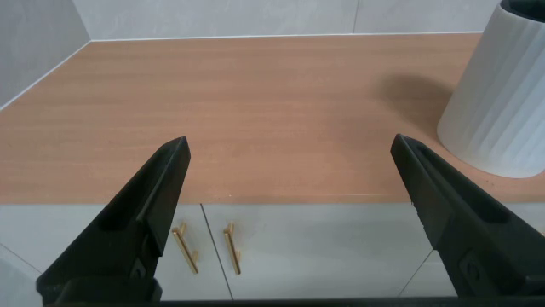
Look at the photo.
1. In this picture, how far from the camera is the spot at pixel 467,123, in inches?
15.8
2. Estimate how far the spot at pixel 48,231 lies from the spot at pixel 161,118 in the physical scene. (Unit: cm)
27.0
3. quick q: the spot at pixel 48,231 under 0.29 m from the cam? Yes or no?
no
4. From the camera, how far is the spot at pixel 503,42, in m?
0.331
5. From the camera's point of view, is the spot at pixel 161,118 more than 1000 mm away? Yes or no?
no
